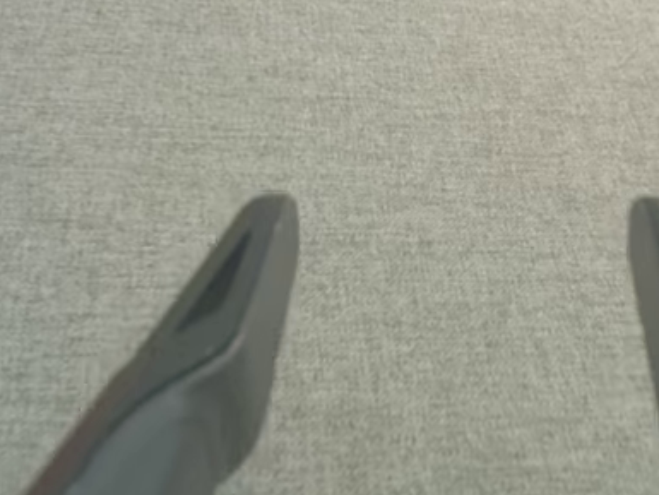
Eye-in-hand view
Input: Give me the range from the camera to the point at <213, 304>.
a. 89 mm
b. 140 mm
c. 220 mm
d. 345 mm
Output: a
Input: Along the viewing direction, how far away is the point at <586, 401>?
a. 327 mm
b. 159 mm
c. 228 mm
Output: b
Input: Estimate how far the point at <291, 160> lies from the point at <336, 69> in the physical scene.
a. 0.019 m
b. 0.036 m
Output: b
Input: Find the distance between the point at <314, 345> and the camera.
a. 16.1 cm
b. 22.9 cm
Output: a
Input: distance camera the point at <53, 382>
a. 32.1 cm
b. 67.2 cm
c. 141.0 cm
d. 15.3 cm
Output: d
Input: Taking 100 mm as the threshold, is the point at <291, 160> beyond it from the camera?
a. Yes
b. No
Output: a
